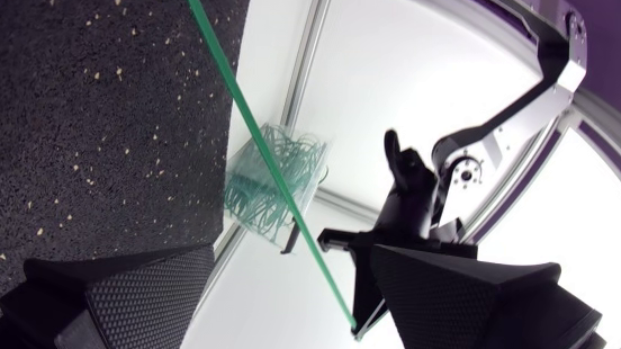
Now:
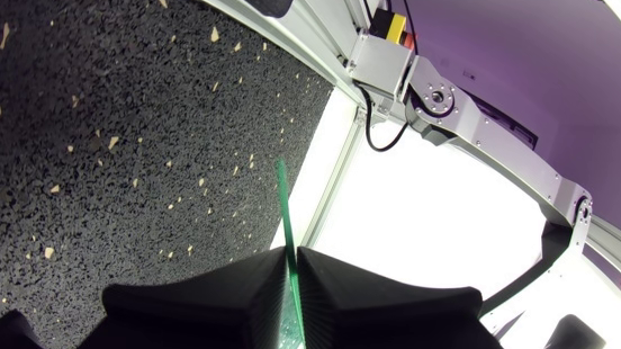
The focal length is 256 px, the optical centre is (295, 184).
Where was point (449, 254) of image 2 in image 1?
[440, 114]
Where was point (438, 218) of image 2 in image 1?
[423, 75]
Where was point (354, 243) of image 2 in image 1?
[339, 105]
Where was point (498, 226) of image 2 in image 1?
[491, 88]
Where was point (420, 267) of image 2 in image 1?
[411, 127]
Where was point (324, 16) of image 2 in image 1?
out of view
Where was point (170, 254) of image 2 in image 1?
[96, 75]
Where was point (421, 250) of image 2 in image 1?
[410, 109]
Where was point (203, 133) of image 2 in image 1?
out of view
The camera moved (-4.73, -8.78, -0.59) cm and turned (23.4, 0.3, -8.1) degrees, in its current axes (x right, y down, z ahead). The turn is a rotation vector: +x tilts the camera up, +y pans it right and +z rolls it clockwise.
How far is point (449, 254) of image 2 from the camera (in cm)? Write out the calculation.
Same point in image 1: (440, 114)
Lens distortion: too large to triangulate
Estimated depth ≈ 65.0 cm
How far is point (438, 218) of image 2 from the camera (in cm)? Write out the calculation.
Same point in image 1: (423, 75)
Lens distortion: too large to triangulate
Estimated depth ≈ 64.7 cm
